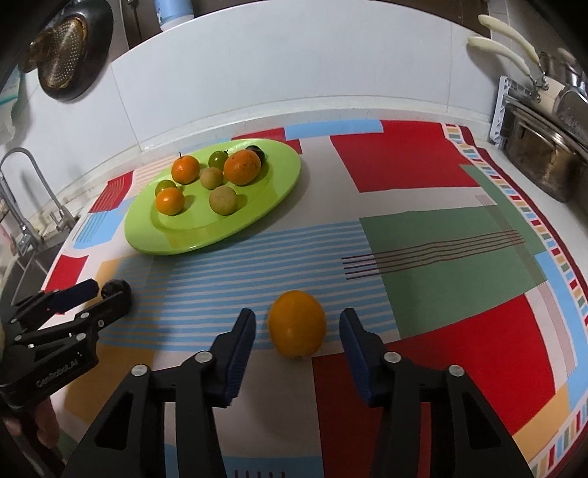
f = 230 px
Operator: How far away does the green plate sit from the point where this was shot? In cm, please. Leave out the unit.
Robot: 19.7
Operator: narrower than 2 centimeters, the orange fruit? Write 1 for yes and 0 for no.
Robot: 0
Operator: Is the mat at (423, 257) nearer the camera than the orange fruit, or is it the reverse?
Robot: orange fruit
